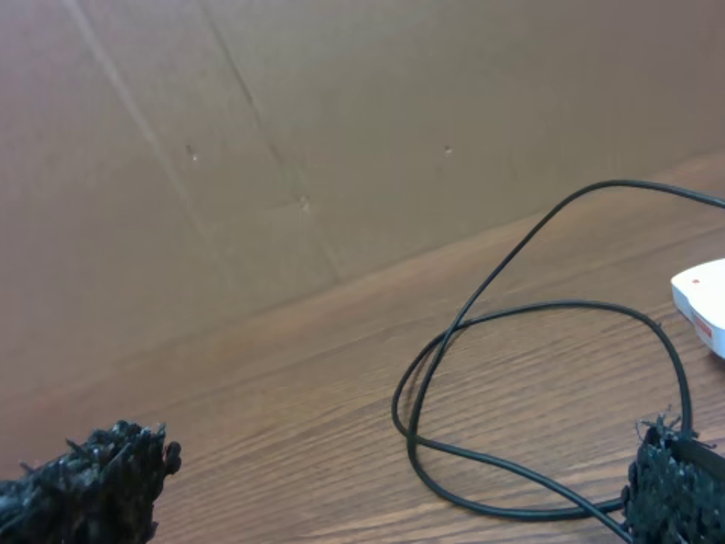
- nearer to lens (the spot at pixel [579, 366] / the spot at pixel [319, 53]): The spot at pixel [579, 366]
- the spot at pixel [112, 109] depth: 24.1 inches
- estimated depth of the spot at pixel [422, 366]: 17.5 inches
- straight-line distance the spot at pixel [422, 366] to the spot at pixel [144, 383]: 18.3 inches
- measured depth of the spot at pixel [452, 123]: 22.1 inches
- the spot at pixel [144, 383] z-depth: 28.5 inches
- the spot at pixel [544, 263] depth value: 19.3 inches
